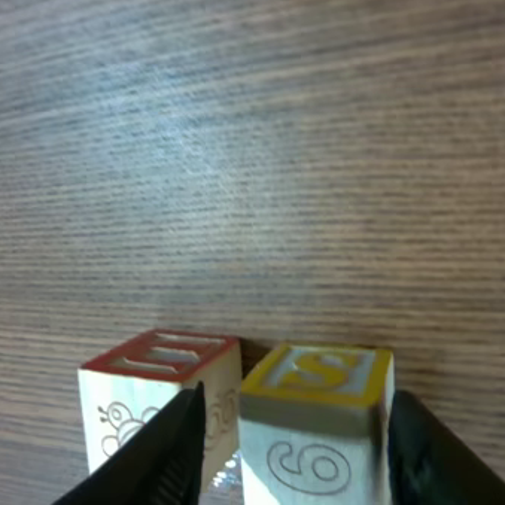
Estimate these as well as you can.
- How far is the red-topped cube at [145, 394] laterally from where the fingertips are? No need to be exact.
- About 0.03 metres left.
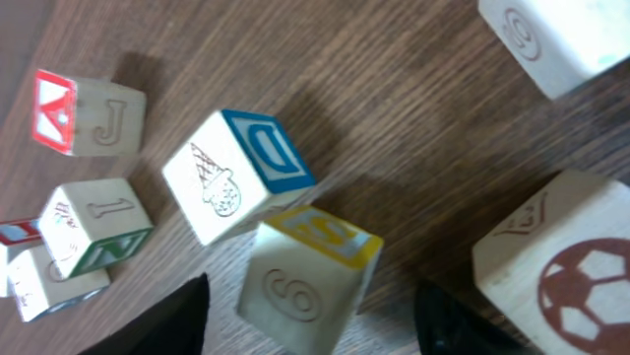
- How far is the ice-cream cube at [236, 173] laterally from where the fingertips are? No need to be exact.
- About 0.02 metres left.
